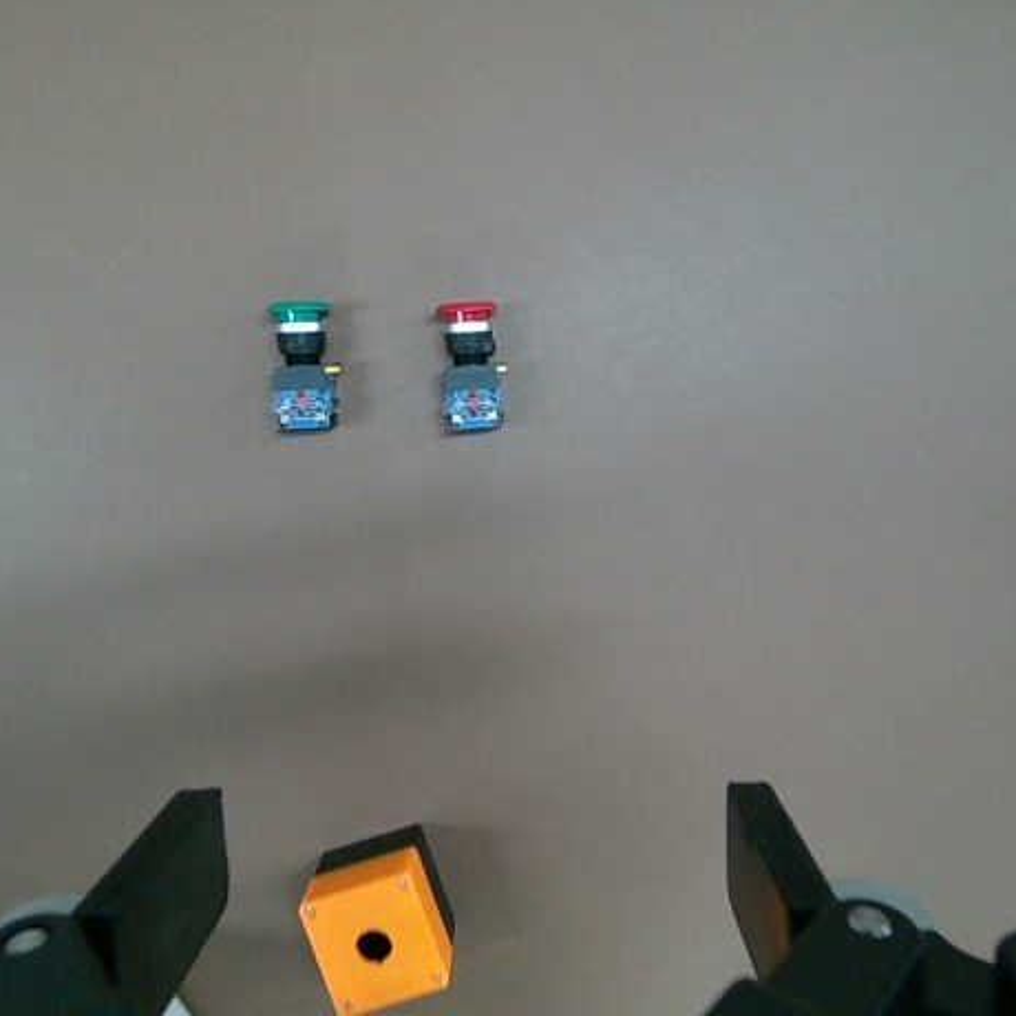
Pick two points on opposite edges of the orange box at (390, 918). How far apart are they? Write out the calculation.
Real size ≈ 8.3 cm
Edges: (312, 945), (444, 901)
Apparent size = √((444 - 312)² + (945 - 901)²) = 139 px
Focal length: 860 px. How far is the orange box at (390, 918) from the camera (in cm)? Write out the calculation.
Depth = focal length · real size / apparent size = 860 · 8.3 / 139 = 51.4 cm
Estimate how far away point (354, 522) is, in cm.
55.2
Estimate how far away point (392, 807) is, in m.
0.572
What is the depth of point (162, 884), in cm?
12.4
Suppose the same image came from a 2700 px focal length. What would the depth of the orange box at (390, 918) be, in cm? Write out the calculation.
Depth = focal length · real size / apparent size = 2700 · 8.3 / 139 = 161.2 cm
